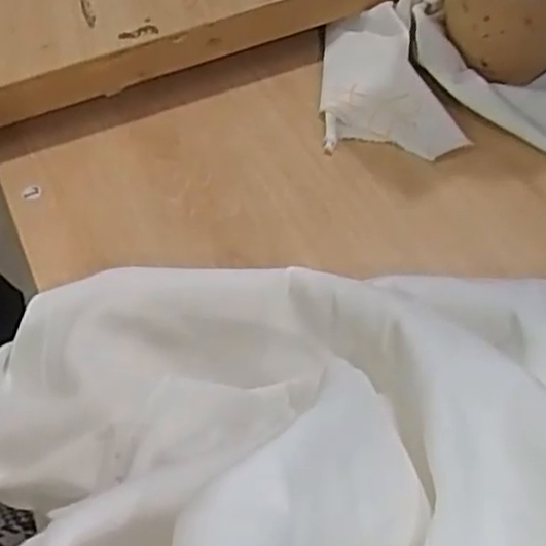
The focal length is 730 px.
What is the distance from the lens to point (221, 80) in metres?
0.43

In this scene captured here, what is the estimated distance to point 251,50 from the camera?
1.423ft

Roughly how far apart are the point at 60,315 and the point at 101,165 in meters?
0.12

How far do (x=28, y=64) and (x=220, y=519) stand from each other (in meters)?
0.33

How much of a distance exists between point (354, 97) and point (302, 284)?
0.17 metres

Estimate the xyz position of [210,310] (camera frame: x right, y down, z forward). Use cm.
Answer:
(-2.6, 1.5, 29.7)

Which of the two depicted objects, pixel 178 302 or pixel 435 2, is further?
pixel 435 2

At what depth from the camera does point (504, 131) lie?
15.00 inches

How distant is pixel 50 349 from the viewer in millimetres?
324

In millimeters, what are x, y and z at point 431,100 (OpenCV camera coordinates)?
(87, -95, 398)

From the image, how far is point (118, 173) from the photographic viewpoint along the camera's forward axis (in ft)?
1.34

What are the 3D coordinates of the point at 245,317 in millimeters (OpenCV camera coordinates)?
(-11, 17, 291)

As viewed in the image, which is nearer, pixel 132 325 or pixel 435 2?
pixel 132 325

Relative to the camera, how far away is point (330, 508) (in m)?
0.18

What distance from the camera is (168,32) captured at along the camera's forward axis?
1.318ft

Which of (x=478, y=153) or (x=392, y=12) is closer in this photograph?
(x=478, y=153)

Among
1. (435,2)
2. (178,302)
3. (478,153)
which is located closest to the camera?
(178,302)

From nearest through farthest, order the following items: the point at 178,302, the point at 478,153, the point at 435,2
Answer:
the point at 178,302 < the point at 478,153 < the point at 435,2

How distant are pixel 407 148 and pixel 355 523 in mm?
246

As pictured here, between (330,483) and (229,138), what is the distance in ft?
0.88

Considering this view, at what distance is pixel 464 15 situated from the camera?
1.249 feet

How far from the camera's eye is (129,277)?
31.8cm

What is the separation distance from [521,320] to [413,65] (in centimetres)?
19.8
